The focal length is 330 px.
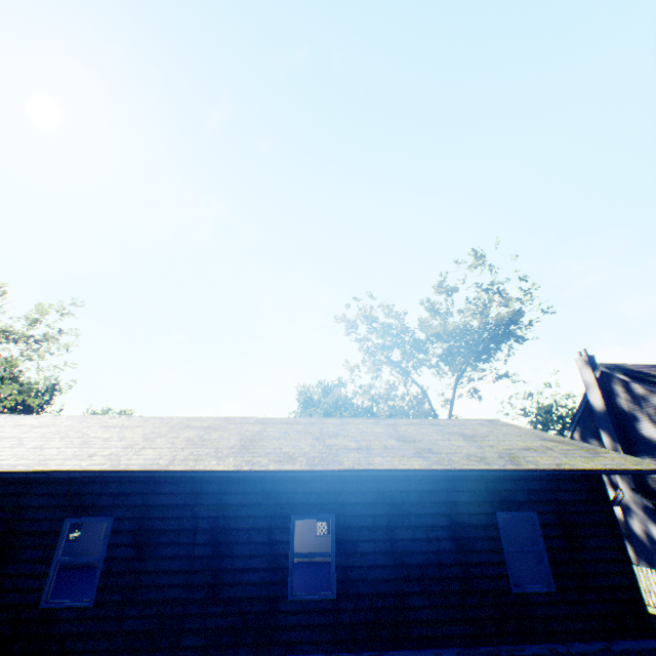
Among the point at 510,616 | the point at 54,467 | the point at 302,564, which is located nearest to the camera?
the point at 54,467

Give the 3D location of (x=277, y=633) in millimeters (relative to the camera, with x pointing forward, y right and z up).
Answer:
(6758, -1045, -6304)

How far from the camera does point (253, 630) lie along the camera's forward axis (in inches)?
266

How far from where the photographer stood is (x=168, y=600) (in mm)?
6855

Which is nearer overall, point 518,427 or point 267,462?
point 267,462

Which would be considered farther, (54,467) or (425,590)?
(425,590)

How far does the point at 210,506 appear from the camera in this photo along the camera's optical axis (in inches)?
301

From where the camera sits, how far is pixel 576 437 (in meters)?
23.6

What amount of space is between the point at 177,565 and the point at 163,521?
96 centimetres

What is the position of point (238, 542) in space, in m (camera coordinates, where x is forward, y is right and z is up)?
(7.38, -2.02, -4.83)

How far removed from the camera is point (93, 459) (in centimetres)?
729

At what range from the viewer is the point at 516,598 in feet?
24.1

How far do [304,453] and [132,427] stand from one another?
21.3 ft

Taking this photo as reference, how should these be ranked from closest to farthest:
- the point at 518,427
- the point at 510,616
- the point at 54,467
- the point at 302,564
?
the point at 54,467
the point at 510,616
the point at 518,427
the point at 302,564

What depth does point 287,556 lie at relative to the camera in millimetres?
7348

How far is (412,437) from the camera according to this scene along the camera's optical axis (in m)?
10.3

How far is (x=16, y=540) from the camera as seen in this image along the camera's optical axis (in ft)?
23.3

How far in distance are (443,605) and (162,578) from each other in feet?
20.0

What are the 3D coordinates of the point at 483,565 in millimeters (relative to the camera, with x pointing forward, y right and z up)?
(7562, 3580, -5471)

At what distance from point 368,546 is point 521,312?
104ft

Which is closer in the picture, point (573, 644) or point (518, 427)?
point (573, 644)

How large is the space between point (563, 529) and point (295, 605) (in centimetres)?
659

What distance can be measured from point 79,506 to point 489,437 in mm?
11265
